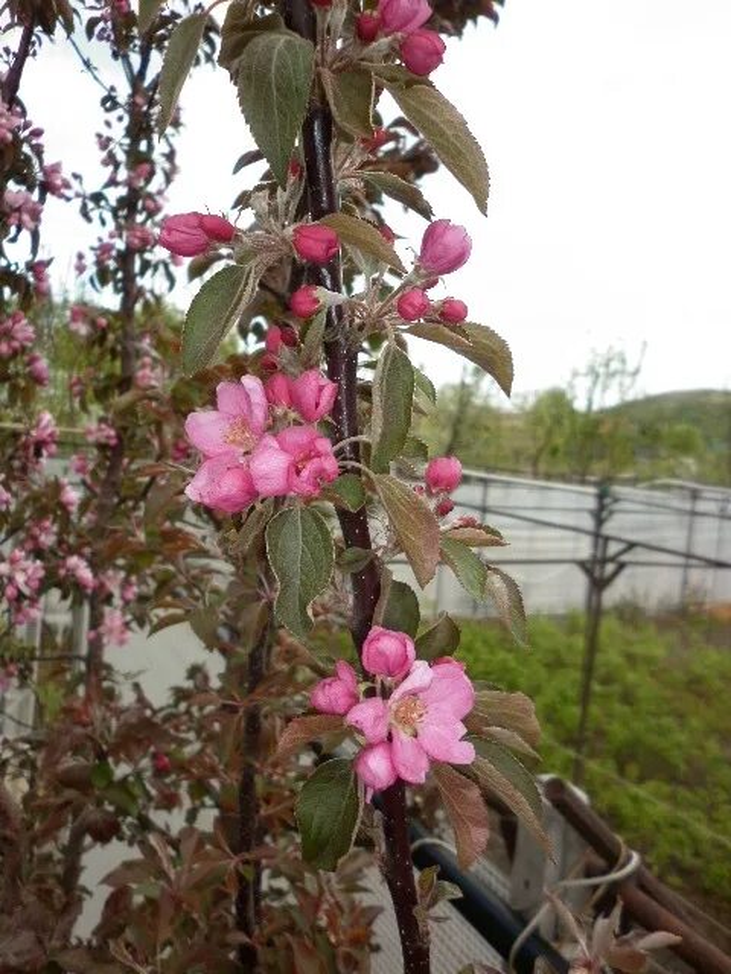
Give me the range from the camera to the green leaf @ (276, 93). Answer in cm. 55.6 cm
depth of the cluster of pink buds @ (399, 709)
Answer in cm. 59.6 cm
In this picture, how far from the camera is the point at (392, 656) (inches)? 23.0 in
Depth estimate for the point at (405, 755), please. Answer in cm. 58.5 cm
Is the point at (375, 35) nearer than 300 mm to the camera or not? no
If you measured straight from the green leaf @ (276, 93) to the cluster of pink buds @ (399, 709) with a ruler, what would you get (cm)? 27.3 cm
